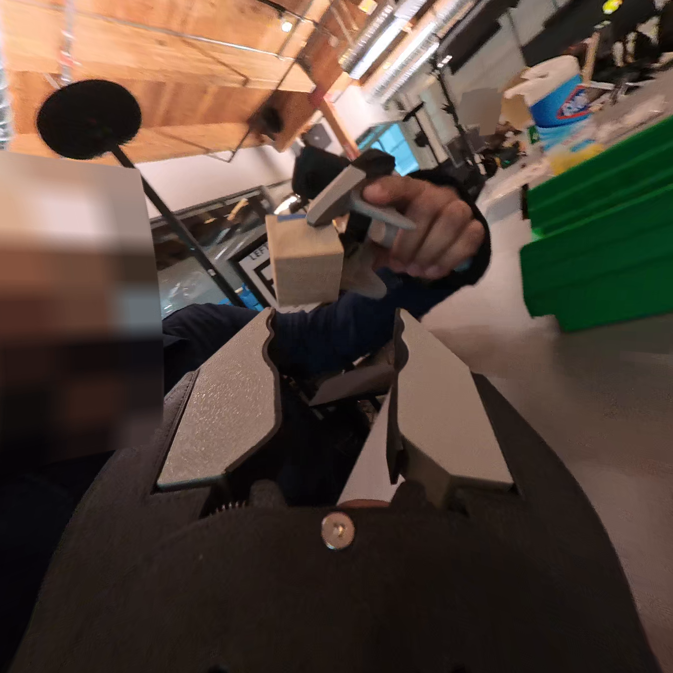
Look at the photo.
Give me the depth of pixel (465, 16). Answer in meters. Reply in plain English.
Roughly 1.13 metres.

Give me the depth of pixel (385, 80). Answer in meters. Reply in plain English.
Roughly 4.86 metres.

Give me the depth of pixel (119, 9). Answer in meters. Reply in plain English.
Roughly 2.33 metres.

